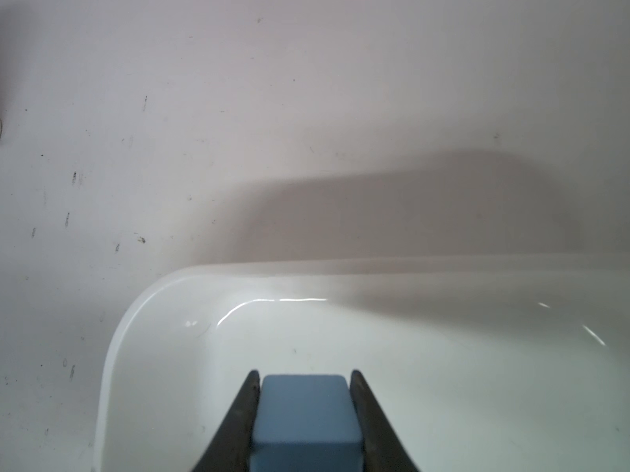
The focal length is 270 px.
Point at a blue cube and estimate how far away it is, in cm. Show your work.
Pixel: (308, 433)
Opposite edges: (254, 423), (358, 423)
Size in pixels = 358 - 254 = 104 px
Real size: about 2.9 cm
Distance from the camera = focal length * real size / size in pixels = 270 * 2.9 / 104 = 7.5 cm
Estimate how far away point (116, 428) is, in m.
0.120
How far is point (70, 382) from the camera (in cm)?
20.4
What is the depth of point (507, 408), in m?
0.132
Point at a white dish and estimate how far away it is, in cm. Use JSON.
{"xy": [520, 359], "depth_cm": 13.3}
